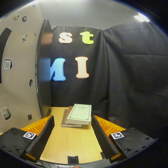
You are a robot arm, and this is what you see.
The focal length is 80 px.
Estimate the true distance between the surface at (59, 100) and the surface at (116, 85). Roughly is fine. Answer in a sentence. Taking depth into account, the surface at (59, 100) and the surface at (116, 85) are 66 centimetres apart.
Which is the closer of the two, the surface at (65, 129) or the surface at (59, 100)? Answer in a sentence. Between the surface at (65, 129) and the surface at (59, 100), the one more in the foreground is the surface at (65, 129).
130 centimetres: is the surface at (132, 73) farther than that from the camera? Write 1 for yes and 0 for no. 0
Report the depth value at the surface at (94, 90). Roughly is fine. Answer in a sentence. The distance between the lens and the surface at (94, 90) is 89 centimetres.
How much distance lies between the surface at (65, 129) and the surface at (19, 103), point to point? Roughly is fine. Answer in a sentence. The straight-line distance between the surface at (65, 129) and the surface at (19, 103) is 41 centimetres.
